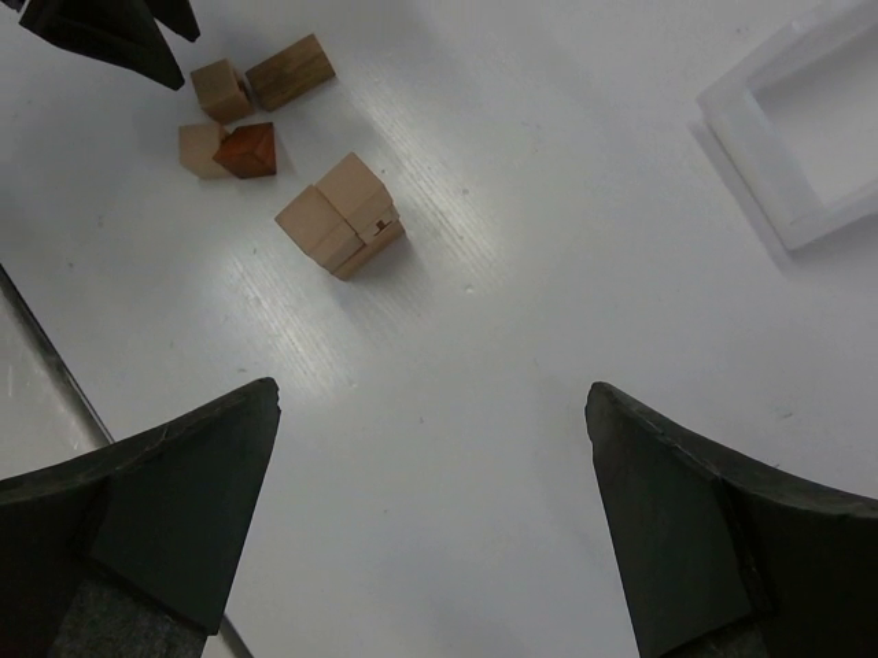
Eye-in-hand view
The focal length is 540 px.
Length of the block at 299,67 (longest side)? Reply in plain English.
Approximately 60 mm.

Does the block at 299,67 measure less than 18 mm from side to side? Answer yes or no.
No

